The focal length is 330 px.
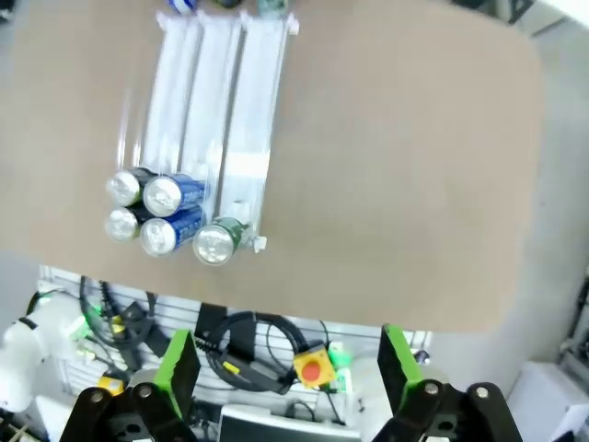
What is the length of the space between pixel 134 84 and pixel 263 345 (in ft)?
2.018

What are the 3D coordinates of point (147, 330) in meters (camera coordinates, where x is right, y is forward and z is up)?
(-0.353, 0.727, -0.242)

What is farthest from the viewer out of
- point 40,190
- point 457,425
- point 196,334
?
point 196,334

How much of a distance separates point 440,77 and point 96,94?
0.617 m

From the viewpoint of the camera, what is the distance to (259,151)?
51.7 centimetres

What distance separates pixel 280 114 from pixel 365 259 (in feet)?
0.895

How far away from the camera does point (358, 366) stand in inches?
27.70

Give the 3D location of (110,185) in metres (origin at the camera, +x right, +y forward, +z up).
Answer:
(-0.259, 0.422, 0.061)

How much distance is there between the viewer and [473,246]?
0.534m

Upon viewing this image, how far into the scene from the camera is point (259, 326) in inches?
29.04

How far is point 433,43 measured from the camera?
474mm

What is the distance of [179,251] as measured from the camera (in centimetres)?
56.4

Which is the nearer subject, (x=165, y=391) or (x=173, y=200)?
(x=165, y=391)

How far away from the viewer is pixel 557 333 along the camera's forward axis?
1.485 meters

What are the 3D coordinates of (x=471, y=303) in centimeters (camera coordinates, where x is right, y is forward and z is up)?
(32.5, 55.3, -13.8)

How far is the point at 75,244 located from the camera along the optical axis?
577 millimetres

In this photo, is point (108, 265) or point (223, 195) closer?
point (223, 195)

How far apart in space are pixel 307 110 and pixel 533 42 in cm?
47.2

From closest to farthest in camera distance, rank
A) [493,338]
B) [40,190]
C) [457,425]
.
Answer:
[457,425]
[40,190]
[493,338]

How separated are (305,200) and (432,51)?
13.21 inches

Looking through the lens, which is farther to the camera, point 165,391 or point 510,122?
point 510,122

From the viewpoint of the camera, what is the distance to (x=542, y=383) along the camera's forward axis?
1.333 m

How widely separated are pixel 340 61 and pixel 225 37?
19.4cm
